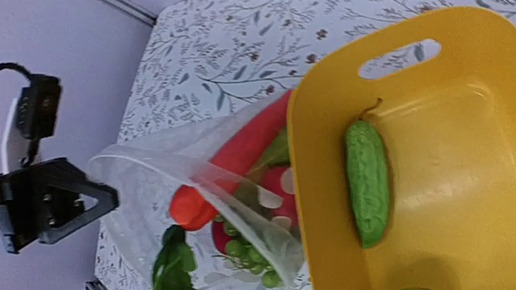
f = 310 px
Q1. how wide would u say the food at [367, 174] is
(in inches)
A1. 1.5

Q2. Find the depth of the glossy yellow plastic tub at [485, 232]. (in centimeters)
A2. 26.0

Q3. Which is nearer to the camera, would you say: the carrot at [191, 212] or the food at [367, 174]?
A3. carrot

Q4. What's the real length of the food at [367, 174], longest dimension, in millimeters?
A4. 130

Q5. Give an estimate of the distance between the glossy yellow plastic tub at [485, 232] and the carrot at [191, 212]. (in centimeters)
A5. 27.5

